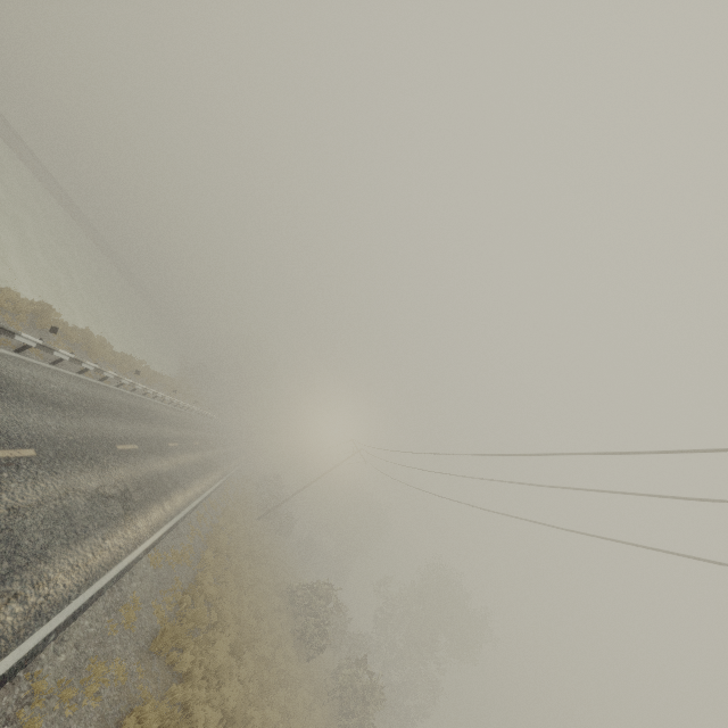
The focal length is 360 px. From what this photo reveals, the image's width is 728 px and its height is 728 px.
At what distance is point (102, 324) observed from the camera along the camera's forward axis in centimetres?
2808

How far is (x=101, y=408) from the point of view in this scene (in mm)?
15094

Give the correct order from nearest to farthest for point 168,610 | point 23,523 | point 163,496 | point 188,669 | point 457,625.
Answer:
point 23,523
point 188,669
point 168,610
point 163,496
point 457,625

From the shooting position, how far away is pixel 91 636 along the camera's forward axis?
25.3 feet

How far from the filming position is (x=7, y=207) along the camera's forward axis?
2342cm

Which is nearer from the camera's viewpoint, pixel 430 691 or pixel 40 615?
pixel 40 615

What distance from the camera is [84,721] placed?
21.1 ft

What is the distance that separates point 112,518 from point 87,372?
8608 millimetres

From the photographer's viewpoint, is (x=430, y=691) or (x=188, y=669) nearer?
(x=188, y=669)

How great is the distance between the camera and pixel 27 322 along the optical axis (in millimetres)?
14172

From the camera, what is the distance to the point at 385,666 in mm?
33438

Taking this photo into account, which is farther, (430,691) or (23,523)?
(430,691)

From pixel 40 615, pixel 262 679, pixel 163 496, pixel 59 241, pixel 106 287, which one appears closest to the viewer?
pixel 40 615

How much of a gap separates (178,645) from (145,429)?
445 inches

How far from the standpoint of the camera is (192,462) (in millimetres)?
24109

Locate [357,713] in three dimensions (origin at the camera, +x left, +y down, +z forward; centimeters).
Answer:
(33, 1820, 1894)
